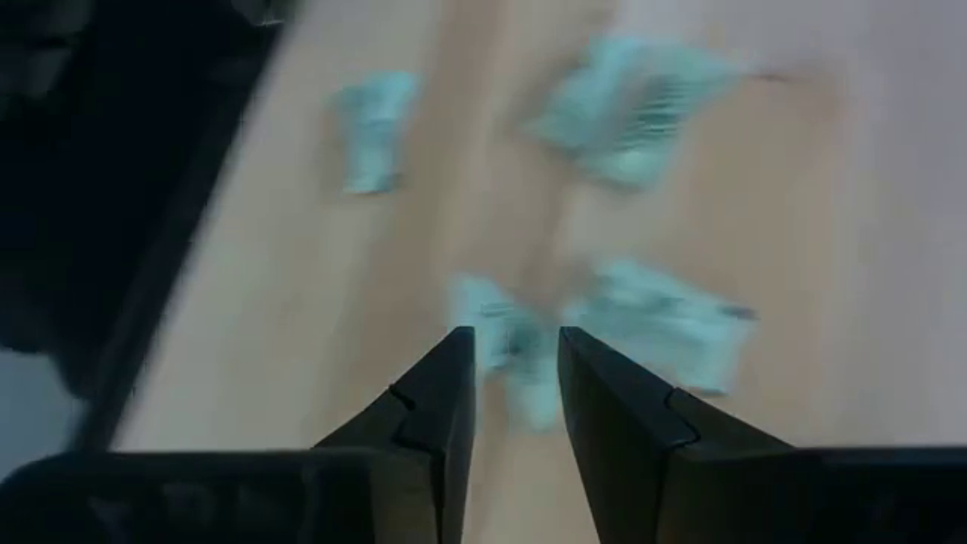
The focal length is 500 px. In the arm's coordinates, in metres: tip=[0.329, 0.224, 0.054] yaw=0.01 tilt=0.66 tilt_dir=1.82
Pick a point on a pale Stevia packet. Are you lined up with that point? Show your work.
Pale Stevia packet: at (373, 103)
Spot straight below the gripper: (545, 370)
Error right in the picture ≈ -0.061 m
Error up in the picture ≈ 0.102 m
Picture right, in the arm's axes = (cos(yaw), sin(yaw)) = (cos(0.01), sin(0.01)) = (1.000, 0.010)
Picture up, in the arm's axes = (-sin(yaw), cos(yaw)) = (-0.010, 1.000)
Move = error right × picture right + error up × picture up = -0.061 × (1.000, 0.010) + 0.102 × (-0.010, 1.000) = (-0.062, 0.101) m
Target = tip + move = (0.329, 0.224) + (-0.062, 0.101) = (0.267, 0.325) m
Distance to move = √((-0.062)² + 0.101²) = 0.119 m
Lined up (within 0.02 m)? 0.119 ≥ 0.02, so no
